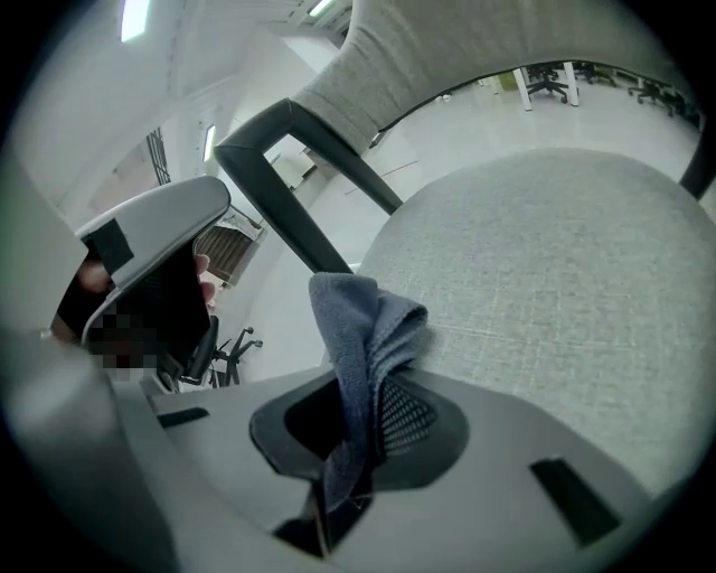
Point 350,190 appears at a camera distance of 178.6 centimetres.
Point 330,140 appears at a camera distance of 16.1 centimetres.
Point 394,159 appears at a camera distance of 151.6 centimetres.
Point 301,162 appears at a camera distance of 293.3 centimetres.
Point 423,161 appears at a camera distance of 115.0 centimetres.
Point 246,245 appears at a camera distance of 355.1 centimetres.
